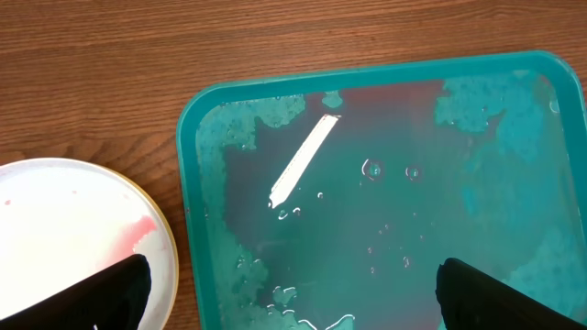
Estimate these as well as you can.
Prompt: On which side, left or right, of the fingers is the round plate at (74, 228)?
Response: left

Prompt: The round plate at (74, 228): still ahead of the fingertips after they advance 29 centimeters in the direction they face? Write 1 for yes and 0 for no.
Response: 0

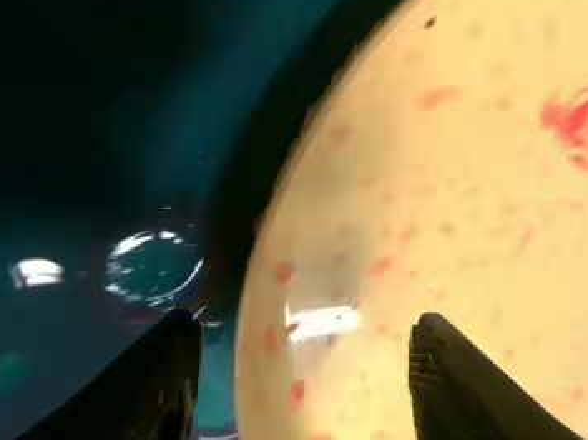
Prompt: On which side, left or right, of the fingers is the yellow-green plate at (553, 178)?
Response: right

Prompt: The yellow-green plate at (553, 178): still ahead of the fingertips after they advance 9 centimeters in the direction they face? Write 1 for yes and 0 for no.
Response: 0

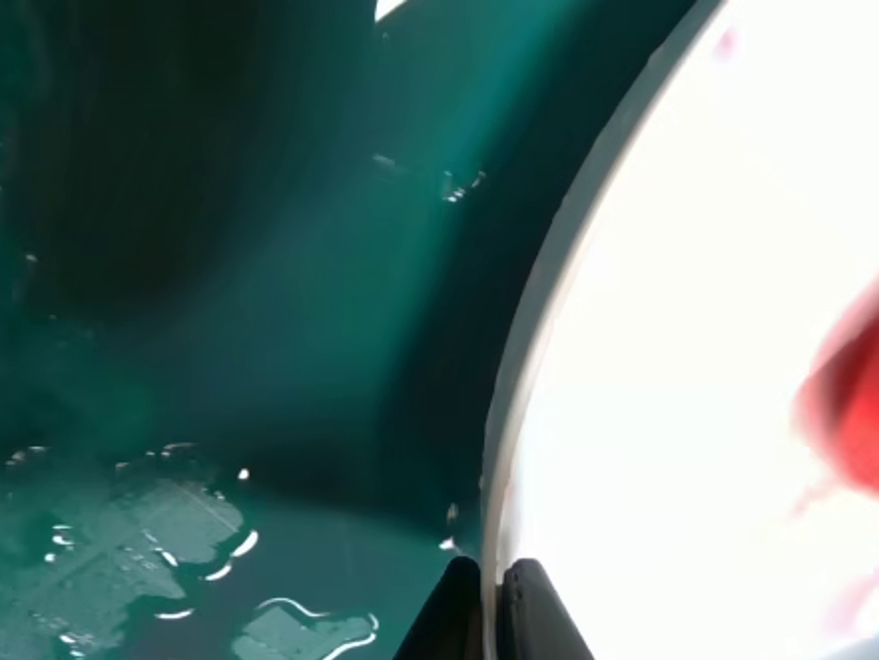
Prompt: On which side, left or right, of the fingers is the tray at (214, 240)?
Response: left

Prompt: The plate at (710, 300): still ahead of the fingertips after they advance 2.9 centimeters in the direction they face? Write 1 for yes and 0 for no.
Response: 0

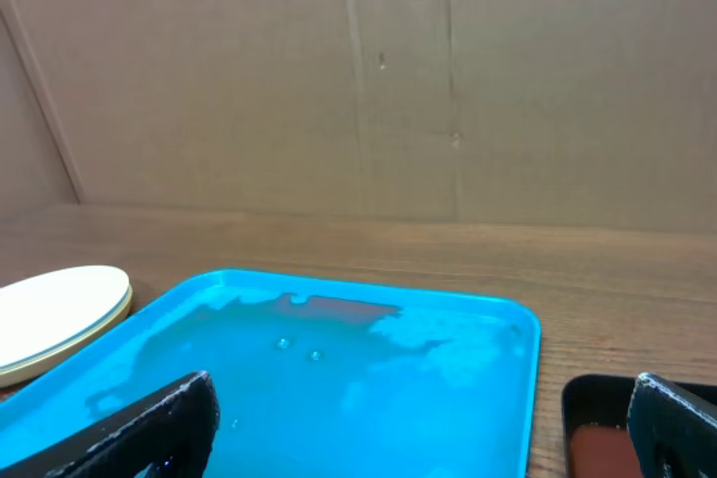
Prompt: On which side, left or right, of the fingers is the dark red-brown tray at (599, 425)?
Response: right

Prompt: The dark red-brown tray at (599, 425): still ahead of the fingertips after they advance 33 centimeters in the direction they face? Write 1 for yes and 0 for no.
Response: 0

